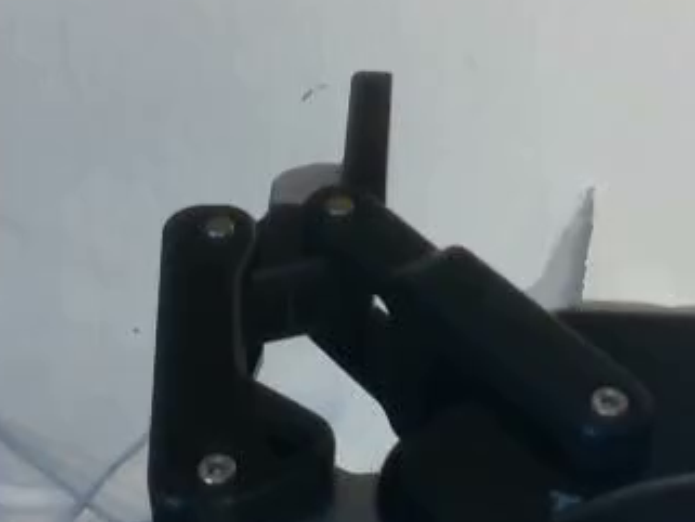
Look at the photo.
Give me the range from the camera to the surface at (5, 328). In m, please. 0.804 meters
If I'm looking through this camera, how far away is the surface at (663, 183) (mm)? 674 millimeters
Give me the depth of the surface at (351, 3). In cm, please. 62.2 centimeters
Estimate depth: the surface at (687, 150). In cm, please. 65.8 centimeters
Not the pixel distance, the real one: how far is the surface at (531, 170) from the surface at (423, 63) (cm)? 8.4 centimeters
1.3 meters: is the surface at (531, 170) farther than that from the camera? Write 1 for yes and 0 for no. 0
